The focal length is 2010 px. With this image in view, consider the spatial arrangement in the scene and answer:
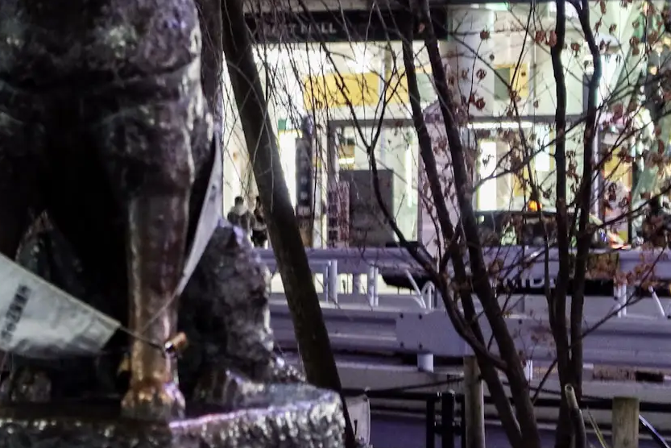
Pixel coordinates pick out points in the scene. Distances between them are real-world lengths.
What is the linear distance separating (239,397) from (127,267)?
0.96ft

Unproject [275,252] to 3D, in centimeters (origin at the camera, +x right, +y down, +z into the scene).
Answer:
(-20, 9, 652)

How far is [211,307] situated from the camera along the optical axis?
362cm

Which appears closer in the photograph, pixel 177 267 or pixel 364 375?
pixel 177 267

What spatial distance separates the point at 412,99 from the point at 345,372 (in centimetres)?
910

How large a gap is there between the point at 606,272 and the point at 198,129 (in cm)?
722

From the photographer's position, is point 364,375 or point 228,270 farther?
point 364,375

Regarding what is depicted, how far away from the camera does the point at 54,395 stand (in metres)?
3.49

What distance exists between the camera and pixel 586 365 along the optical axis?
1711cm

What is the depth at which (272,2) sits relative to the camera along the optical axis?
620 centimetres

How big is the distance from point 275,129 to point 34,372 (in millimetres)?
3724

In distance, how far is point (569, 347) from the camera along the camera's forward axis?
28.5ft

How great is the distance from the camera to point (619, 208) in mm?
10676

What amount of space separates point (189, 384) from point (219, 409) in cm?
26

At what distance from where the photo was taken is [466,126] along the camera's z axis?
1034cm

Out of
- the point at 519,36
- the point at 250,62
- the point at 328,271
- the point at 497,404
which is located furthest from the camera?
the point at 519,36

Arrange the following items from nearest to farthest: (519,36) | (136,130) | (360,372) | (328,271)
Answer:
(136,130), (360,372), (328,271), (519,36)

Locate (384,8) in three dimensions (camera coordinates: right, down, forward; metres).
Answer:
(0.16, -0.71, 6.67)

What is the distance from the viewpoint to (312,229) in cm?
1435

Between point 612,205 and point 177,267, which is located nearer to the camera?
point 177,267

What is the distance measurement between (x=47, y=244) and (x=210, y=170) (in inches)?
12.6

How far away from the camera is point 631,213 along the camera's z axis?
9.23 m

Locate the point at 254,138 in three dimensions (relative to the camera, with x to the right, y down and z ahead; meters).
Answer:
(-0.25, -0.27, 6.32)
